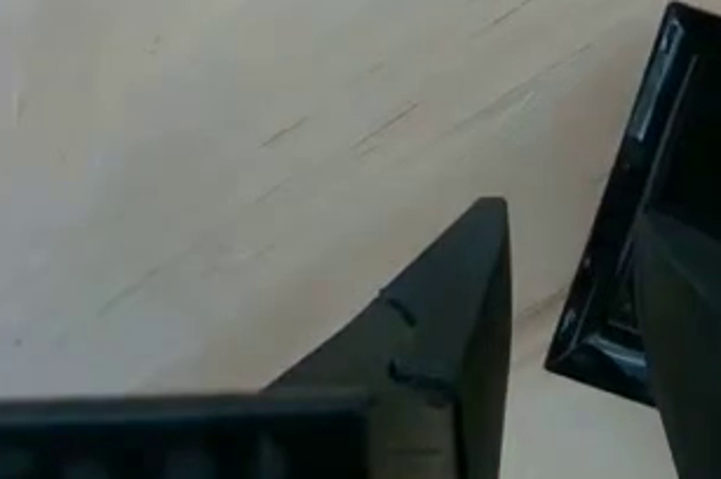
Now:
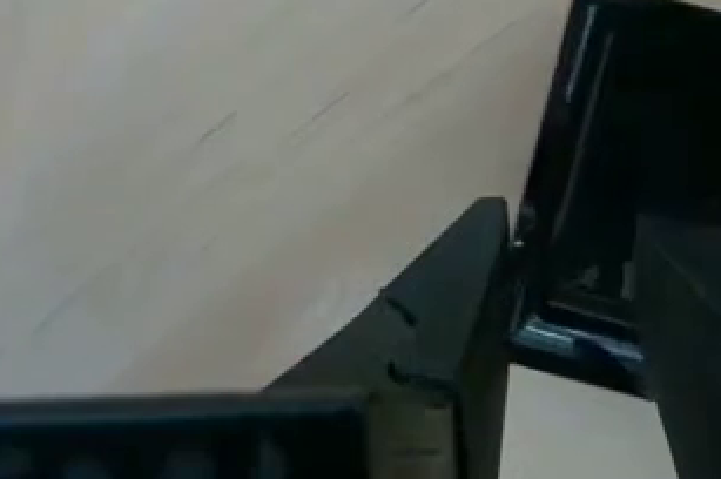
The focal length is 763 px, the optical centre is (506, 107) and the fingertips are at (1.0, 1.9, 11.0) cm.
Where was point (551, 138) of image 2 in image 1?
[627, 159]
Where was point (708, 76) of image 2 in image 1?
out of view
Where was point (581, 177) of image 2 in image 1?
[652, 198]
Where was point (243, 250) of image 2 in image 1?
[301, 252]
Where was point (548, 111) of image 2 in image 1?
[627, 132]
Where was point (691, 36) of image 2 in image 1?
out of view
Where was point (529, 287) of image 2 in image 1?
[592, 306]
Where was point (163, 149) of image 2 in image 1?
[230, 150]
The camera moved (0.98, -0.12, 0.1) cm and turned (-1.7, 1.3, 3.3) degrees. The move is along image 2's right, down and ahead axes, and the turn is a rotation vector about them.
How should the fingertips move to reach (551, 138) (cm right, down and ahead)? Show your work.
Match in image 1: (627, 159)
Lens distortion: small
With the camera's turn undone = (627, 159) rotated by (1.7, -1.3, -3.3) degrees = (611, 130)
Shift in x = 611 - 551 = 60 px
Pixels from centre = 611 - 506 = 105 px
Depth = (focal length * move right - pixels from centre * move ahead) / shift = (763 * 0.98 - 105 * 0.1) / 60 = (747.74 - 10.5) / 60 = 737.24 / 60 = 12.3 cm
Right of the camera = (x - centre x) * depth / focal length = (551 - 506) * 12.3 / 763 = 0.7 cm
Down from the camera = (y - centre y) * depth / focal length = (138 - 107) * 12.3 / 763 = 0.5 cm
From the fingertips = (right, down, depth) - fingertips = (0.7, 0.5, 12.3) - (1.0, 1.9, 11.0) = (-0.3, -1.4, 1.3) cm
Between the fingers? no
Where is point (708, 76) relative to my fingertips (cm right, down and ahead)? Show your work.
Match in image 1: out of view, so can't triangulate
Depth ~ 10.9 cm
Right of the camera = (x - centre x) * depth / focal length = (708 - 506) * 10.9 / 763 = 2.9 cm
Down from the camera = (y - centre y) * depth / focal length = (76 - 107) * 10.9 / 763 = -0.4 cm
From the fingertips = (right, down, depth) - fingertips = (2.9, -0.4, 10.9) - (1.0, 1.9, 11.0) = (1.9, -2.3, -0.1) cm
Between the fingers? no
